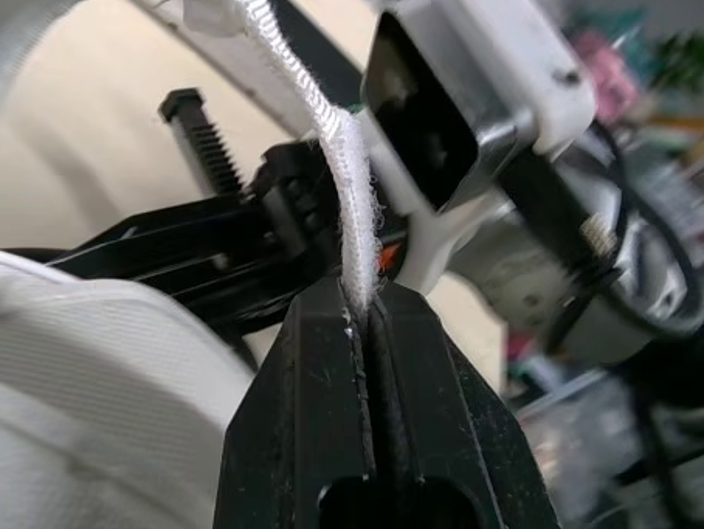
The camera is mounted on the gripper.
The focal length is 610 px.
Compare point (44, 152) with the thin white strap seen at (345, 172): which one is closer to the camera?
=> the thin white strap seen at (345, 172)
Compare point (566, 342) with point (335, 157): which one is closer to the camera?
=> point (335, 157)
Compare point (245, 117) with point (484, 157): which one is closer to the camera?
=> point (484, 157)
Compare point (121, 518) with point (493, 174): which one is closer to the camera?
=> point (121, 518)
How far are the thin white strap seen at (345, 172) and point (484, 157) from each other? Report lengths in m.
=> approx. 0.048 m
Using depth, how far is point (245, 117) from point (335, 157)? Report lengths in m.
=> approx. 0.236 m
